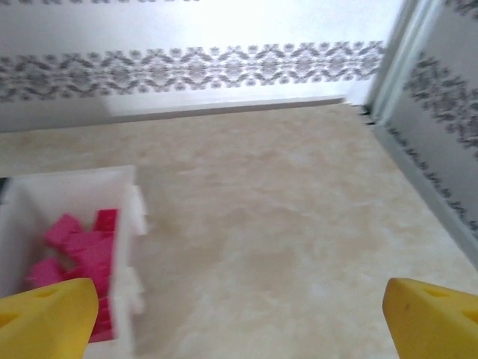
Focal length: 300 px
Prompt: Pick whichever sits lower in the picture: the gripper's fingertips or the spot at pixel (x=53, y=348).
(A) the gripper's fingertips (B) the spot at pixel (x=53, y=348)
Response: B

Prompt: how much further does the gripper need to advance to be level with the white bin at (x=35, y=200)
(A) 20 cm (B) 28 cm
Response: A

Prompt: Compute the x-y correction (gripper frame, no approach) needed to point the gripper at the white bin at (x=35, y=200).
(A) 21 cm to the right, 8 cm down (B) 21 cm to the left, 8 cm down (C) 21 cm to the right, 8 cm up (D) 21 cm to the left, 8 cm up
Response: B

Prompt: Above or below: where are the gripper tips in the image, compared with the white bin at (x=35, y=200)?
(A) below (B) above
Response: A

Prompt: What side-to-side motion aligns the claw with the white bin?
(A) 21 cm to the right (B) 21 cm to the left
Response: B

